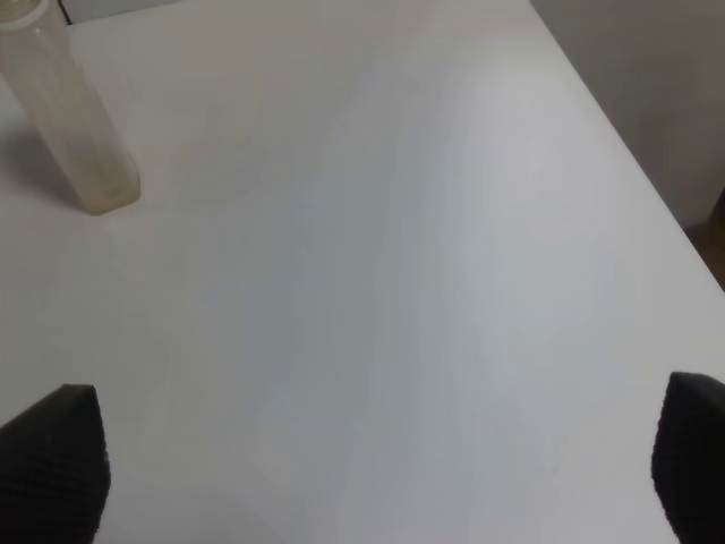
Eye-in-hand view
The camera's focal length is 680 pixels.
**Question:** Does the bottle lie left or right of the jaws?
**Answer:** Left

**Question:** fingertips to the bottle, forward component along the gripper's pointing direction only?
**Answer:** 13.3 inches

